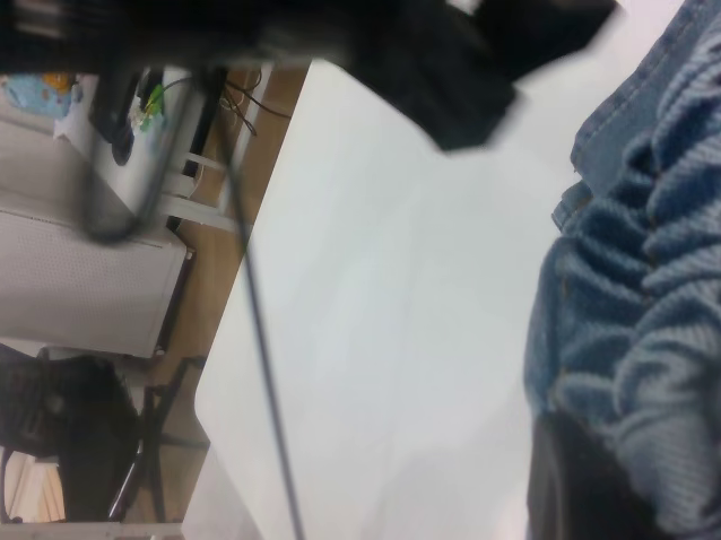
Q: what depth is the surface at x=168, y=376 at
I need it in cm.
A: Approx. 331 cm
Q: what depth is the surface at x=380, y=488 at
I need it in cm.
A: Approx. 54 cm
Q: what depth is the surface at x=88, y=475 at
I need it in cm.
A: Approx. 263 cm
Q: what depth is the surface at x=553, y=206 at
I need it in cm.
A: Approx. 45 cm
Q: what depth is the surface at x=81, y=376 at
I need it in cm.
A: Approx. 274 cm
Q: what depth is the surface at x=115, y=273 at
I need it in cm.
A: Approx. 314 cm
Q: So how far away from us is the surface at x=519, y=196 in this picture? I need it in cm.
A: Approx. 48 cm
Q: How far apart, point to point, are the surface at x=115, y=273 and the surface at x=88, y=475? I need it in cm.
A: Approx. 92 cm
